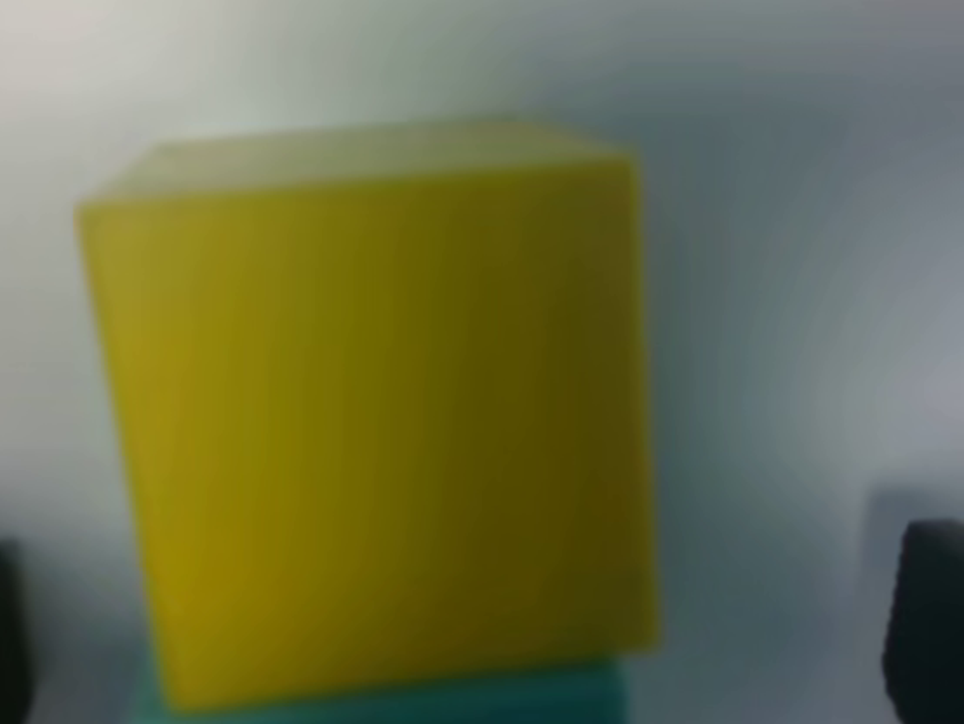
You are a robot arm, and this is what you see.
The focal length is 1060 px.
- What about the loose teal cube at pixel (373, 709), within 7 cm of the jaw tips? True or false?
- true
